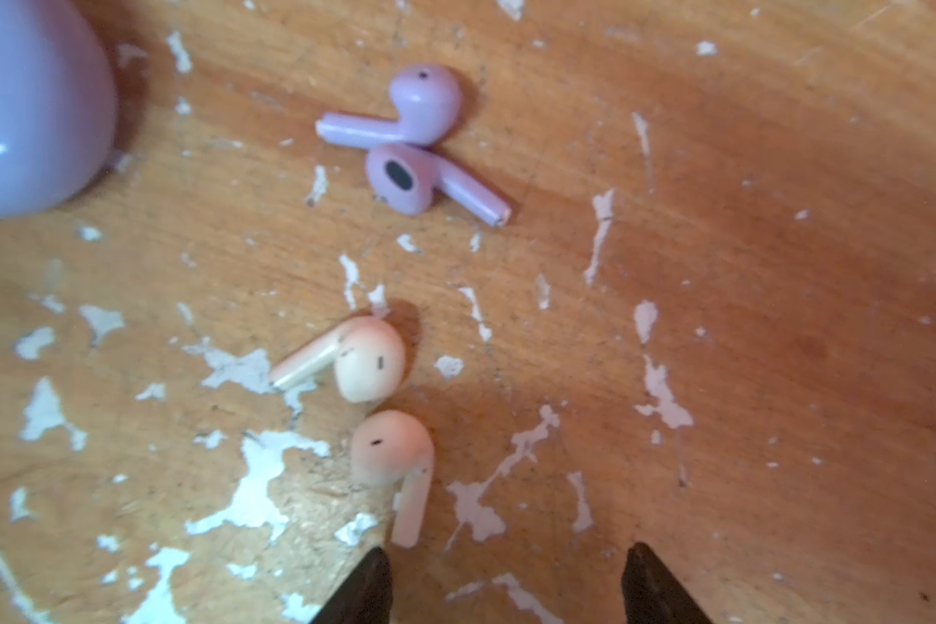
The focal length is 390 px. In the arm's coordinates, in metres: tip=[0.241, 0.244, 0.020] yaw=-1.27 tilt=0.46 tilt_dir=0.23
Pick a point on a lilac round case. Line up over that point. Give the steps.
Lilac round case: pixel (48, 113)
Going straight down, the gripper lands at: (505, 549)
Error right in the image ≈ -0.088 m
Error up in the image ≈ 0.092 m
Image right, in the arm's axes = (cos(yaw), sin(yaw)) = (cos(-1.27), sin(-1.27)) = (0.296, -0.955)
Image up, in the arm's axes = (-sin(yaw), cos(yaw)) = (0.955, 0.296)
Move = error right × image right + error up × image up = -0.088 × (0.296, -0.955) + 0.092 × (0.955, 0.296) = (0.062, 0.111) m
New position = tip + move = (0.241, 0.244) + (0.062, 0.111) = (0.303, 0.355) m
Length of the move = √(0.062² + 0.111²) = 0.127 m
Lined up already (within 0.02 m)? 0.127 ≥ 0.02, so no
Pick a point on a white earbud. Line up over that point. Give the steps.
White earbud: pixel (392, 446)
Going straight down, the gripper lands at: (505, 549)
Error right in the image ≈ -0.027 m
Error up in the image ≈ 0.027 m
Image right, in the arm's axes = (cos(yaw), sin(yaw)) = (cos(-1.27), sin(-1.27)) = (0.296, -0.955)
Image up, in the arm's axes = (-sin(yaw), cos(yaw)) = (0.955, 0.296)
Move = error right × image right + error up × image up = -0.027 × (0.296, -0.955) + 0.027 × (0.955, 0.296) = (0.018, 0.034) m
New position = tip + move = (0.241, 0.244) + (0.018, 0.034) = (0.259, 0.278) m
Length of the move = √(0.018² + 0.034²) = 0.038 m
Lined up already (within 0.02 m)? 0.038 ≥ 0.02, so no
